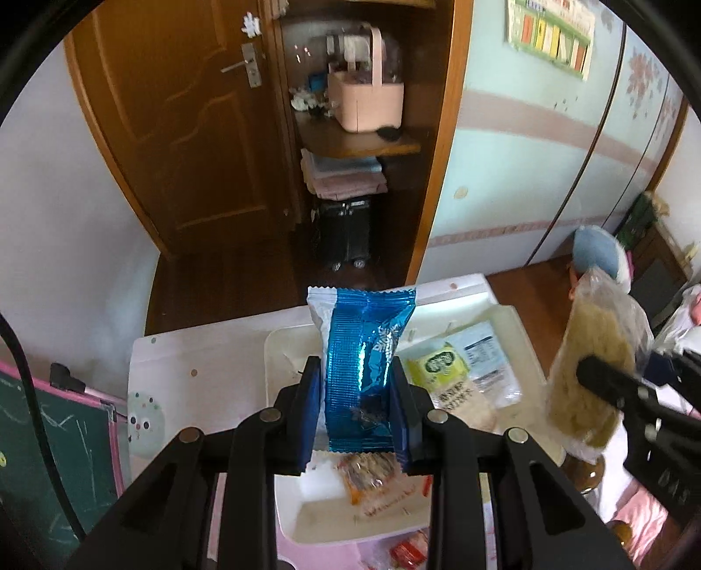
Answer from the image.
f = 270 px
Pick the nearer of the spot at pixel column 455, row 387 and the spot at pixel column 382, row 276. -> the spot at pixel column 455, row 387
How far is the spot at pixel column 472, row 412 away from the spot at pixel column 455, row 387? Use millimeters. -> 39 millimetres
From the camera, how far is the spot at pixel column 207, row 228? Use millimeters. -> 1277 millimetres
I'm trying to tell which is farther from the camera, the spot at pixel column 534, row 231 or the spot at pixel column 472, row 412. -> the spot at pixel column 534, row 231
